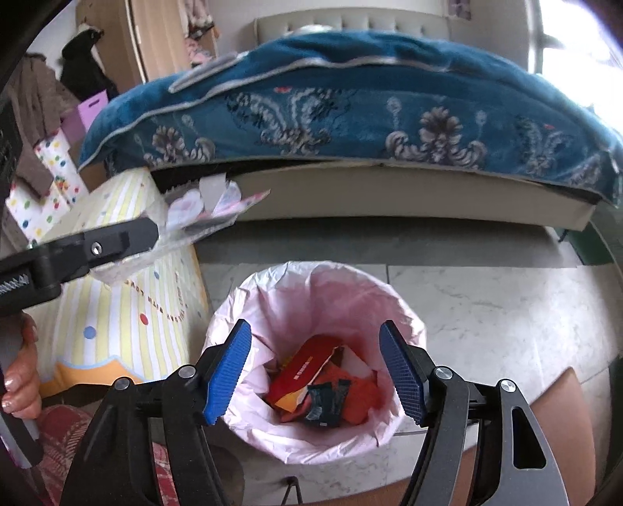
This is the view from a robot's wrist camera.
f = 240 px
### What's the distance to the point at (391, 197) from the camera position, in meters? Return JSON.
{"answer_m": 0.552}

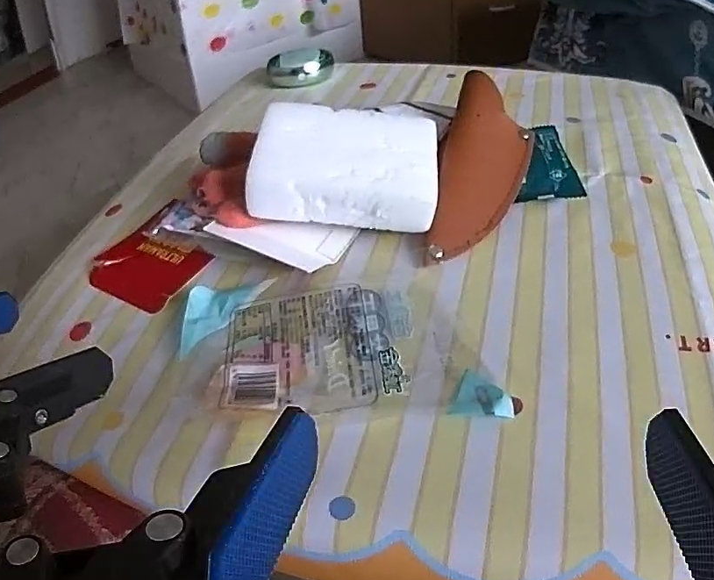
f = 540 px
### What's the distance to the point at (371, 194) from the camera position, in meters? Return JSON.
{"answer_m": 0.274}

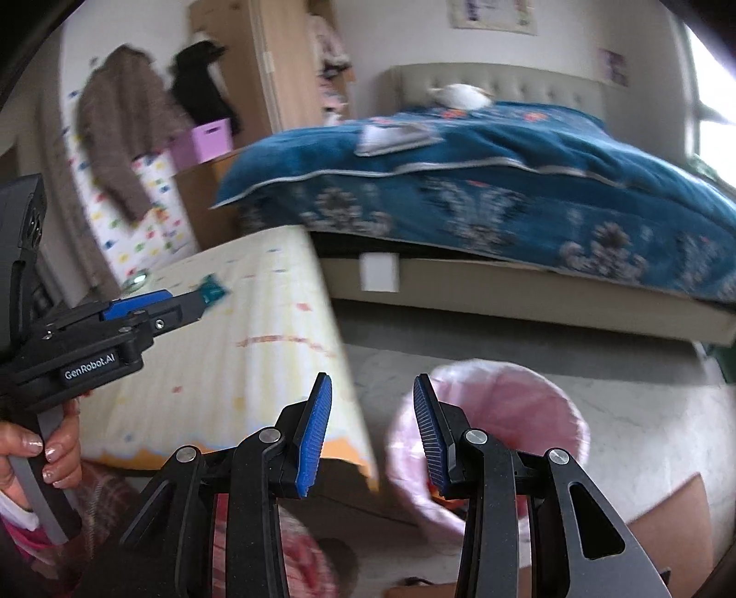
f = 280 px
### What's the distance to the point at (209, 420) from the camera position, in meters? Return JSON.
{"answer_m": 0.208}

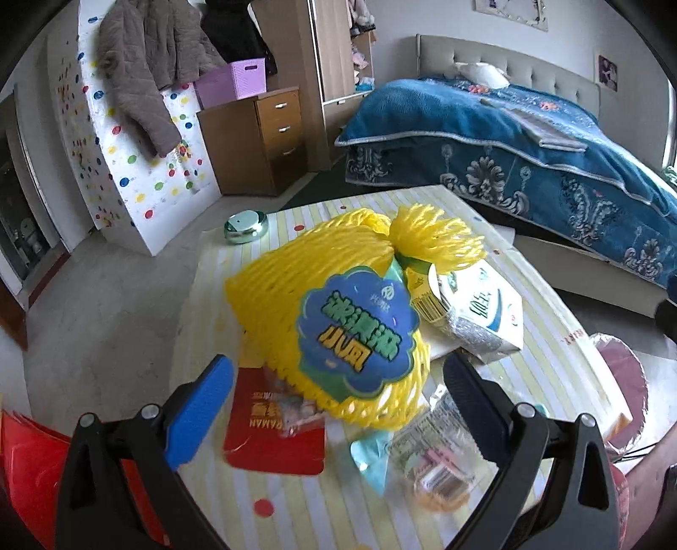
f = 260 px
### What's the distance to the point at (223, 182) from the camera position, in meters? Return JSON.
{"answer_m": 1.403}

